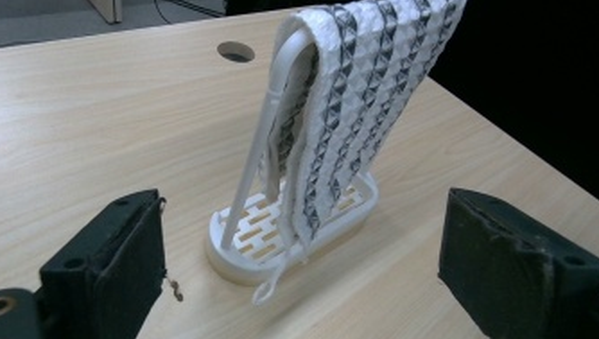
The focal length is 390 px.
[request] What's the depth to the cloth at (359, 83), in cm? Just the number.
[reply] 19.9
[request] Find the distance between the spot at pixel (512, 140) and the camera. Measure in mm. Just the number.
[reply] 532
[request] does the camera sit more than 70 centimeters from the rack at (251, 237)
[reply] Nope.
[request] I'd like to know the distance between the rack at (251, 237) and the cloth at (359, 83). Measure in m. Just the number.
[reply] 0.153
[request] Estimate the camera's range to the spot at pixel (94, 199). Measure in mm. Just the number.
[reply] 292
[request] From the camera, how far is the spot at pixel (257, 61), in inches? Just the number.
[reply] 19.4
